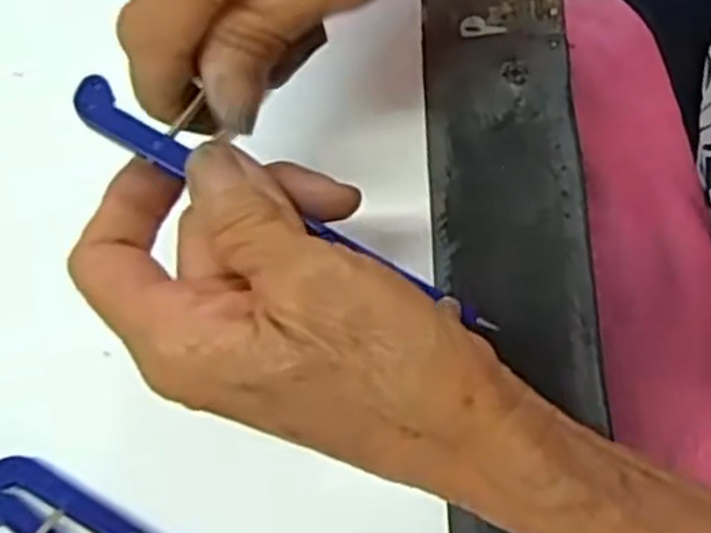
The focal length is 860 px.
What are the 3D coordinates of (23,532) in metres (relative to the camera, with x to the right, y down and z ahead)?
(-0.100, 0.081, 0.287)

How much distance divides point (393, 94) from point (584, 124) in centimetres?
11.2

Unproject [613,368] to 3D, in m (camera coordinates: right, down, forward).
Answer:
(0.101, 0.040, 0.325)

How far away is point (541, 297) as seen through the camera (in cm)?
27.8

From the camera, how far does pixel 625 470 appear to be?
20.6 centimetres

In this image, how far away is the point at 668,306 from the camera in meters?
0.332

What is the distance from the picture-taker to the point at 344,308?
19.0cm

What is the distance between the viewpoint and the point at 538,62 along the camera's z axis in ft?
0.968

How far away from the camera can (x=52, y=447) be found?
11.75 inches

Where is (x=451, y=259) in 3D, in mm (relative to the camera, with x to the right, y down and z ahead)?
(33, -3, 284)

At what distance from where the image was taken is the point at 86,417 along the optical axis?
0.303 m

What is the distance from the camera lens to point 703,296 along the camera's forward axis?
33.4 centimetres

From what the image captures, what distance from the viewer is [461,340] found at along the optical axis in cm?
19.6
